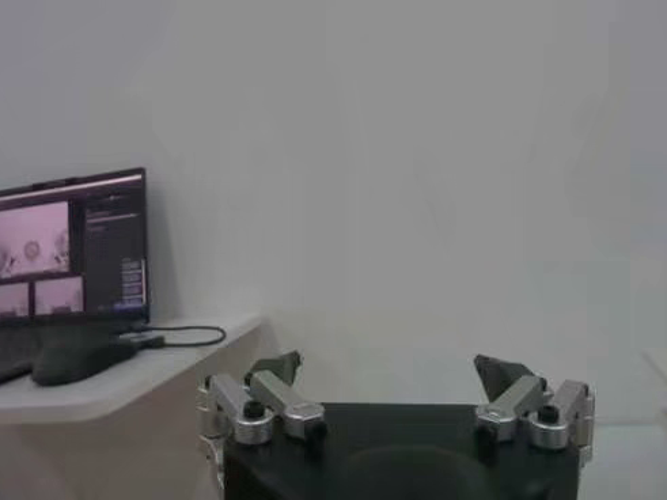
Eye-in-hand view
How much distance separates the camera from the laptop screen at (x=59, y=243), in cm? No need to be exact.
76

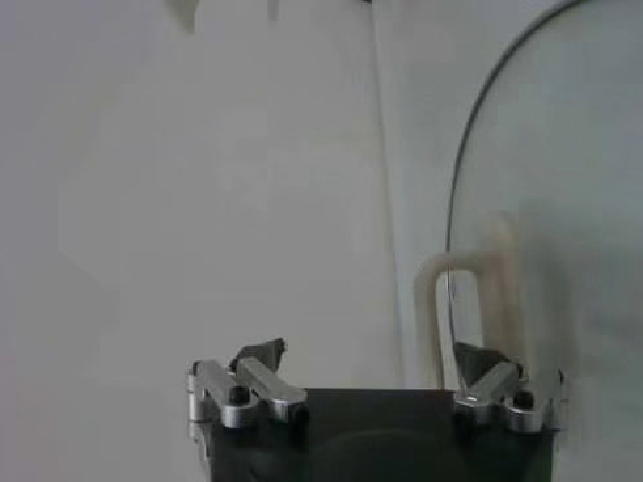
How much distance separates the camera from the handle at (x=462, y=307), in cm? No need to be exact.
33

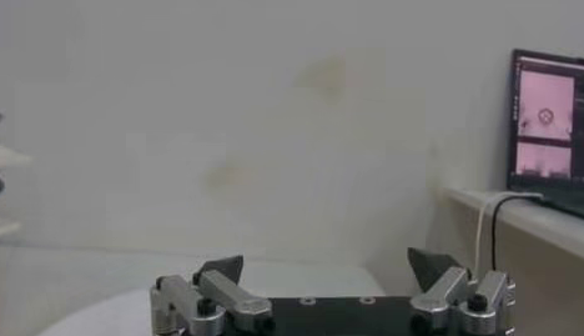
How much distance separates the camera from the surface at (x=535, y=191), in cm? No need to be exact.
70

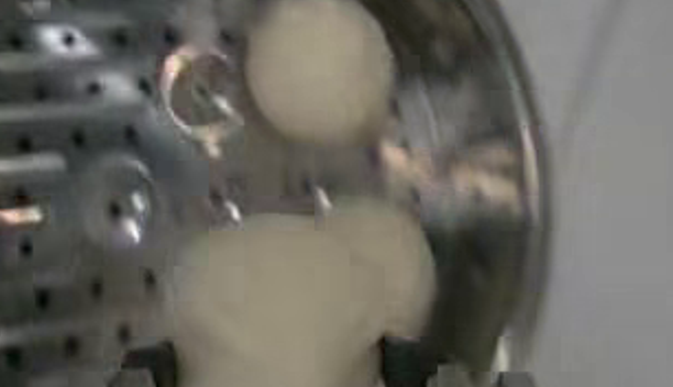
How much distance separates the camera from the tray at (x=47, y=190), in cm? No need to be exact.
31

